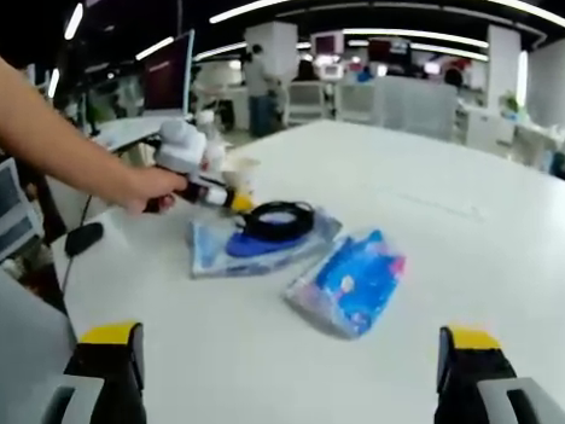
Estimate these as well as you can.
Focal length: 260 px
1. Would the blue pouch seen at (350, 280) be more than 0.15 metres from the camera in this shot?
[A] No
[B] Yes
B
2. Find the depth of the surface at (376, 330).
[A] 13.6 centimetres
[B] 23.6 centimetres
B
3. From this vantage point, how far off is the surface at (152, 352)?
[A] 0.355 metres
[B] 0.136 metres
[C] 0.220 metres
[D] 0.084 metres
C
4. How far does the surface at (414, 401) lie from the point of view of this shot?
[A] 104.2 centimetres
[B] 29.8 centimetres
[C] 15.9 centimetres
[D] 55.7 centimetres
C
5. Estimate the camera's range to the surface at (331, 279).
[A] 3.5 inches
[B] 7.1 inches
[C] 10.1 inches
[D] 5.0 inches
C
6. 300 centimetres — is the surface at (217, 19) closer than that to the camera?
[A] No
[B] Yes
A
